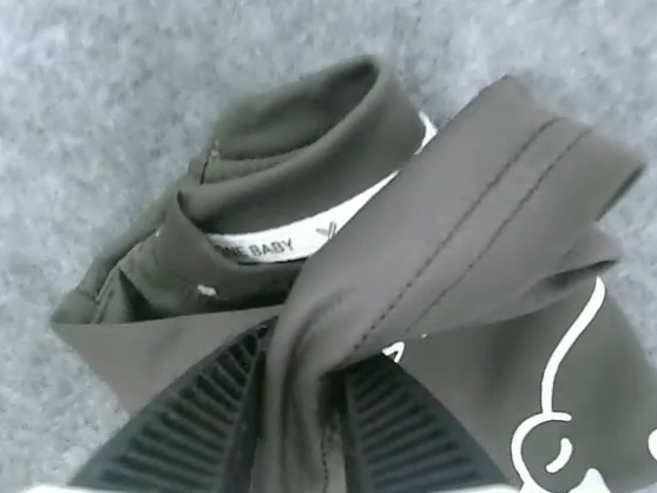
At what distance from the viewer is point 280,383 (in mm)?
112

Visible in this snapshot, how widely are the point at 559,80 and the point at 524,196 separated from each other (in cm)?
7.0

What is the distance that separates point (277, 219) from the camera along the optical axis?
0.400 ft

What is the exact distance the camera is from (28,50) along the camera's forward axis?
138 millimetres

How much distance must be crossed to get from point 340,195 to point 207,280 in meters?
0.04

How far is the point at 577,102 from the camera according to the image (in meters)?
0.15

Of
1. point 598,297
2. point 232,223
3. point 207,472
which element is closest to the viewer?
point 207,472

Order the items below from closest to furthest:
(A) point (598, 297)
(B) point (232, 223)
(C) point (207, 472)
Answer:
(C) point (207, 472)
(B) point (232, 223)
(A) point (598, 297)

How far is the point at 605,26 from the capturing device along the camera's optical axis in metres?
0.14

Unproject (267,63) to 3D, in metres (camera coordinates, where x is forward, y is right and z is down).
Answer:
(0.142, -0.016, -0.049)

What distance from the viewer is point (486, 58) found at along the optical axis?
0.477 ft

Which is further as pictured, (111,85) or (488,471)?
(111,85)

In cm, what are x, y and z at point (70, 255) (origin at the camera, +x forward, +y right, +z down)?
(15.3, -7.3, 0.3)

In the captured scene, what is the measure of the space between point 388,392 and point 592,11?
0.385 feet

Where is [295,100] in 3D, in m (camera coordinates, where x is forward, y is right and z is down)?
(0.136, -0.008, -0.037)

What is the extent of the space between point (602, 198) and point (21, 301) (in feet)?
0.50

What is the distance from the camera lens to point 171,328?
12.9 centimetres

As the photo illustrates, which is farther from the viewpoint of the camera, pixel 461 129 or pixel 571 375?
pixel 571 375

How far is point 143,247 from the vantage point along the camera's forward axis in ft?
0.45

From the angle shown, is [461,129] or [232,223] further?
[232,223]

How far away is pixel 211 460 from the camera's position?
8.6 cm

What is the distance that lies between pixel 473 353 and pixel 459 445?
6.1 centimetres

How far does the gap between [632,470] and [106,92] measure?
18.4cm
